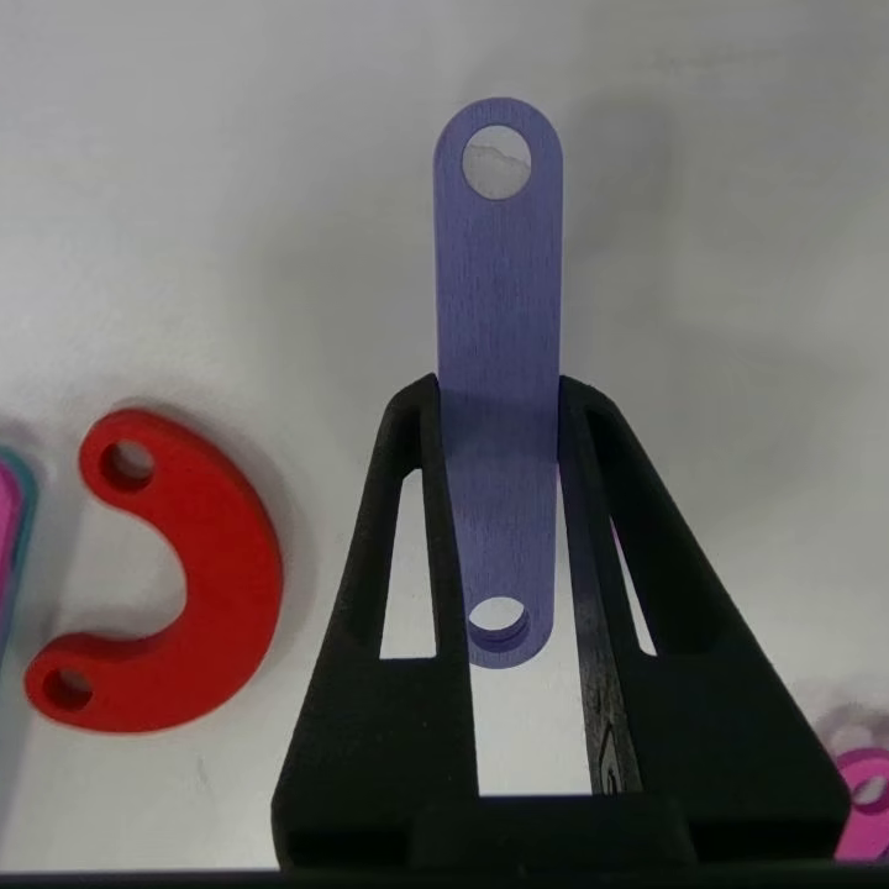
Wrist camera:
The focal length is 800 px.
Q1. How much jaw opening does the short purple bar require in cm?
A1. About 1.9 centimetres.

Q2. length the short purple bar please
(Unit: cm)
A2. About 9.1 centimetres.

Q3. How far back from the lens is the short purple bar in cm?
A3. About 12.3 centimetres.

